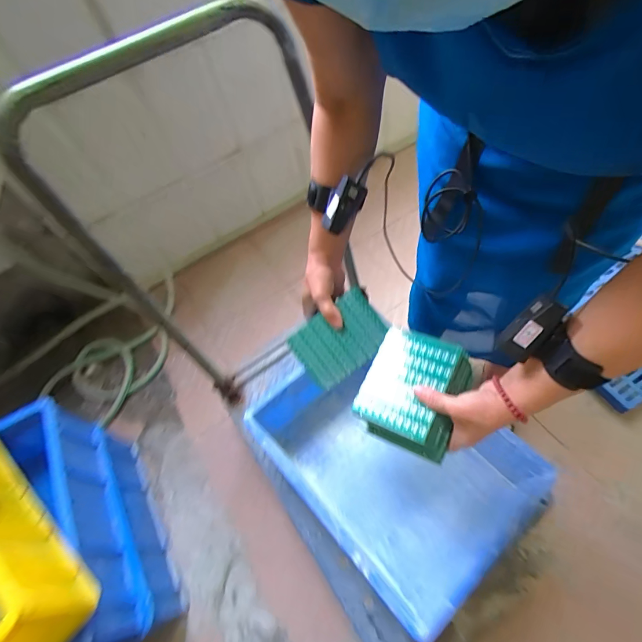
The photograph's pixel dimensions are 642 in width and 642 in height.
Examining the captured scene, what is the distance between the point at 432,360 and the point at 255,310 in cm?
94.4

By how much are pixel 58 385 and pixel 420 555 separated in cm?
116.0

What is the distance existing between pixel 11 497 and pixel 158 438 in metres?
0.43

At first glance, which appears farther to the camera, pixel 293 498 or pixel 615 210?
pixel 293 498

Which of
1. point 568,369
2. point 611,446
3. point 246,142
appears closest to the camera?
point 568,369

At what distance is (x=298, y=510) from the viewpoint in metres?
0.77

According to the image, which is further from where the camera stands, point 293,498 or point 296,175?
point 296,175

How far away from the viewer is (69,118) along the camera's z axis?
3.165 feet

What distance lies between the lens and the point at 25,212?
3.387 ft

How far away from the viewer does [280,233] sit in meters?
1.51

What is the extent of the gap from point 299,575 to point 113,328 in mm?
1023

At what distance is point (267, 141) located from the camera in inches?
50.22

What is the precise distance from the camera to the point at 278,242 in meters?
1.50

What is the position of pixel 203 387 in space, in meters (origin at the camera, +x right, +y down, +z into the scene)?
(-0.370, 0.213, 1.171)

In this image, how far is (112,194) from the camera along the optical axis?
1.15 metres

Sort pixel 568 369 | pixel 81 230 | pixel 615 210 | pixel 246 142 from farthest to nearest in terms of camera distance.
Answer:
pixel 246 142 > pixel 81 230 > pixel 615 210 > pixel 568 369

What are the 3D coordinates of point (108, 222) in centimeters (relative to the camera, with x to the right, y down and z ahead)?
(-62.7, -29.0, 113.2)

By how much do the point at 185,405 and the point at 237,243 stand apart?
67.2 cm

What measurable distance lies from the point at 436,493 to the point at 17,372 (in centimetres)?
139.4

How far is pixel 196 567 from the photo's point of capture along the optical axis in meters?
0.87

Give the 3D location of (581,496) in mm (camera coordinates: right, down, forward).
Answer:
(664, 448, 880)

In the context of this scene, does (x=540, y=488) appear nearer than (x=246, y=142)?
Yes

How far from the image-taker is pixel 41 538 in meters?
0.64
